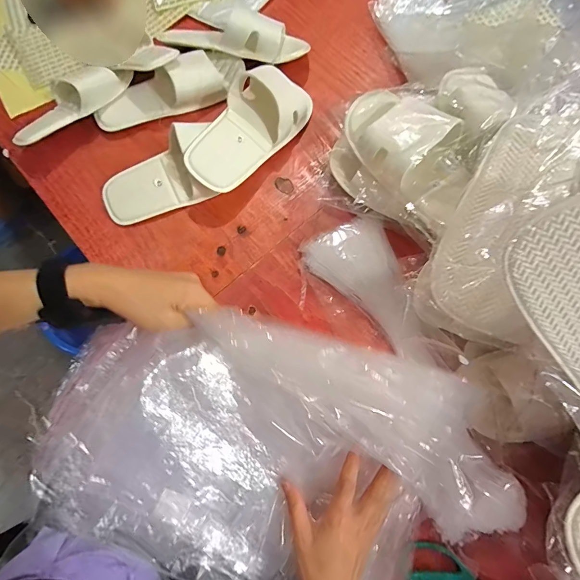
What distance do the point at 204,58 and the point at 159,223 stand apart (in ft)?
1.012

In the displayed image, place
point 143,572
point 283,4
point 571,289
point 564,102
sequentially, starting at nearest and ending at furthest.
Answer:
1. point 571,289
2. point 143,572
3. point 564,102
4. point 283,4

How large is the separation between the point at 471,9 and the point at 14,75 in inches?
34.14

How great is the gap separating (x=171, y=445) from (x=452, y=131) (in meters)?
0.516

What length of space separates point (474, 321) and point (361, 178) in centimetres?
24.9

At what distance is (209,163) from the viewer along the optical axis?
509mm

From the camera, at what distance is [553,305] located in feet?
1.008

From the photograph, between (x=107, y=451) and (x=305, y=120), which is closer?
(x=107, y=451)

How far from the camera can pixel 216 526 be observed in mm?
370

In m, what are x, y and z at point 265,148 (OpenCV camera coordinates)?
(-0.039, -0.225, 0.538)

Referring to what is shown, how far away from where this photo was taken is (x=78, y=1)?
0.702 meters

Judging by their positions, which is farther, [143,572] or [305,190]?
[305,190]

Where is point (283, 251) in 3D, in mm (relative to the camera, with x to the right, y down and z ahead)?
(-11, -59, 519)

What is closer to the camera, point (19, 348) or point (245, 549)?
point (245, 549)

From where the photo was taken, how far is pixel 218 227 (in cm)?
53.6

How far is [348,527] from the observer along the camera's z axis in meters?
0.356

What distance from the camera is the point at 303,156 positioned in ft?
1.872

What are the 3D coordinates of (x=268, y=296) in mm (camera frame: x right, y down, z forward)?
(-32, 9, 500)

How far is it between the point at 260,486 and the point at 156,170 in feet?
1.570

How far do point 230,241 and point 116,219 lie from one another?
18.5 cm

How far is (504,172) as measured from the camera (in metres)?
0.404

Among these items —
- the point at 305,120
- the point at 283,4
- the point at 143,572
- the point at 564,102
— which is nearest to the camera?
the point at 143,572

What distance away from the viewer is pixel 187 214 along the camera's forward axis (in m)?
0.541
